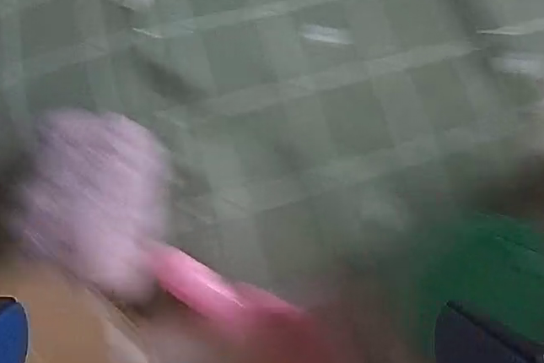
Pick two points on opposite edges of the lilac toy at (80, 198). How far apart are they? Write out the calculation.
True span: about 8.2 cm
Edges: (16, 185), (169, 218)
Span in the image = sqrt((169 - 16)^2 + (218 - 185)^2) = 157 px
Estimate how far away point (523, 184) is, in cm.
31.4
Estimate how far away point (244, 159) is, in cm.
32.7
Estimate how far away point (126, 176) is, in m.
0.302
